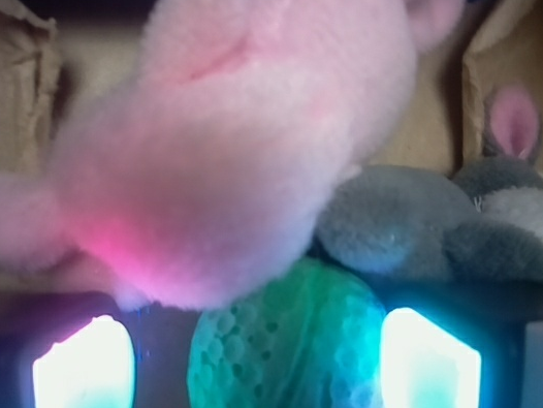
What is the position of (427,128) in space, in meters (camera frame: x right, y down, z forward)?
(0.044, -0.021, 0.096)

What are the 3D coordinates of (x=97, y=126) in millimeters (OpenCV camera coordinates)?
(-21, -9, 39)

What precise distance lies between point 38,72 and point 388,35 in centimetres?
6.1

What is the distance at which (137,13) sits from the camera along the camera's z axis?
7.0 cm

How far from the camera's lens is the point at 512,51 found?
10.2 centimetres

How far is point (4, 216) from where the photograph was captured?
0.143 ft

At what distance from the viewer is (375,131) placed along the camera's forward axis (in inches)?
2.03

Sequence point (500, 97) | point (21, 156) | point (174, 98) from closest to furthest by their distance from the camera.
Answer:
point (174, 98), point (21, 156), point (500, 97)

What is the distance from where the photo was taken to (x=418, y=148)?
0.310ft

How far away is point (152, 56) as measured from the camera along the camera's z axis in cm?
3.8

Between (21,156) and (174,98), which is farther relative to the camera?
(21,156)

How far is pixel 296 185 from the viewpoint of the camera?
42 millimetres

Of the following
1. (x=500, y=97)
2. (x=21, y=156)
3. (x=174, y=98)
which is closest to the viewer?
(x=174, y=98)

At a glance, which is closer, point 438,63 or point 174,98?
point 174,98

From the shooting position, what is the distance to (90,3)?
66 mm

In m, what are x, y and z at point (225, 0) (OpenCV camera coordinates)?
(-0.005, -0.024, 0.039)

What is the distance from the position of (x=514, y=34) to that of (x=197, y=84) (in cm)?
11.3

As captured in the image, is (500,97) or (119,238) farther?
(500,97)

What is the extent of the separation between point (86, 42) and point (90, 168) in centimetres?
4.3

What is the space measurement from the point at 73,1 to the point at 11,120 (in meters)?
0.029

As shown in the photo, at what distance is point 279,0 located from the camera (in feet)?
0.142

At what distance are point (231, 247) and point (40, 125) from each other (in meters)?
0.047

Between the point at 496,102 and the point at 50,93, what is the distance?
112 mm
